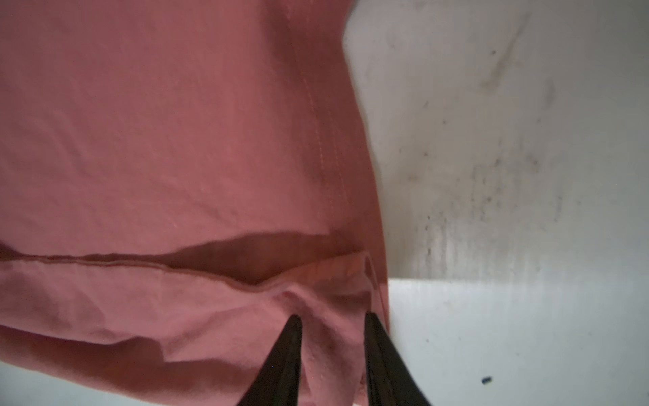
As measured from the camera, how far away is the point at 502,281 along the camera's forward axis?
10.0 cm

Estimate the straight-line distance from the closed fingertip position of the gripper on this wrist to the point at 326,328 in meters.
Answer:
0.013

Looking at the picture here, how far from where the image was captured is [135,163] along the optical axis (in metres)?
0.105

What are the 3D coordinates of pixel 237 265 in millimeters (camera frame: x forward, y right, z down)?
(114, -45, 31)

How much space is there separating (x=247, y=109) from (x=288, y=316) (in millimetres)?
90

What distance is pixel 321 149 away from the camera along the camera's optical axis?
0.093 metres

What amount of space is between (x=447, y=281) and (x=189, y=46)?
0.140 metres

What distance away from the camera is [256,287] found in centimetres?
11.0

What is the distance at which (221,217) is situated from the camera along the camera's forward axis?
10.6 cm

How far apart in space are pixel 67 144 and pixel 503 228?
20.0 centimetres

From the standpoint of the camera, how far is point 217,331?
12.6 cm

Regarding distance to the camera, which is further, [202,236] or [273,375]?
[202,236]

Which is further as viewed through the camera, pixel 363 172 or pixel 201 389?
pixel 201 389

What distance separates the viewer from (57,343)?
148 millimetres

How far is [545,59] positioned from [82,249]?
0.225 metres

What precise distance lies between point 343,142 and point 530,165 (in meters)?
0.070

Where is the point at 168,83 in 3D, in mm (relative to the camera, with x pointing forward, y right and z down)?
(90, -64, -43)

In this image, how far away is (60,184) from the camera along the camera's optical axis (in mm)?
116

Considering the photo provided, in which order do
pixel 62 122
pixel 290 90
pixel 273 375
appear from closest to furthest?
pixel 273 375
pixel 290 90
pixel 62 122

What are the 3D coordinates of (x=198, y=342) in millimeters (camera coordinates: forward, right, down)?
(131, -75, 77)

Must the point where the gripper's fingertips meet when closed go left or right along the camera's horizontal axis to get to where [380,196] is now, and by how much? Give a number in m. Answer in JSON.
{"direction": "right", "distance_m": 0.022}

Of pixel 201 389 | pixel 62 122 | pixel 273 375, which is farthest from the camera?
pixel 201 389

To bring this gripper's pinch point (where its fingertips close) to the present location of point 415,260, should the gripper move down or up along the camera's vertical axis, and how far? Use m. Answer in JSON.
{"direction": "up", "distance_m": 0.025}

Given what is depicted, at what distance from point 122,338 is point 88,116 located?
12.5cm

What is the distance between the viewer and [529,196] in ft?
0.289

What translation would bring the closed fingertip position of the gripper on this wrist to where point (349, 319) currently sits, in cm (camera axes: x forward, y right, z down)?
(0.9, 0.9, 0.1)
